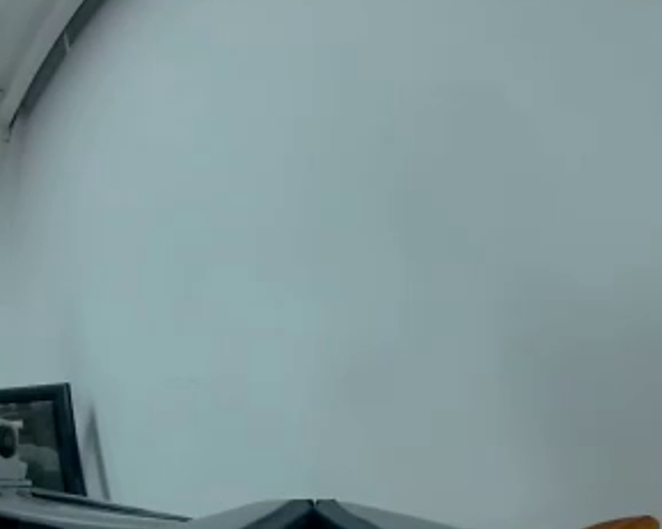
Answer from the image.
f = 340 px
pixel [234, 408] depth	56.3 centimeters
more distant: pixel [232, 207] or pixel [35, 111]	Pixel [35, 111]
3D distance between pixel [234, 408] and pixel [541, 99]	65.8 centimeters
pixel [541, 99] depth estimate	39.0 centimeters
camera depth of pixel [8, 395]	72.3 centimeters
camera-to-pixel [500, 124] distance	41.3 centimeters
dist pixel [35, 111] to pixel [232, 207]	202.5 centimeters
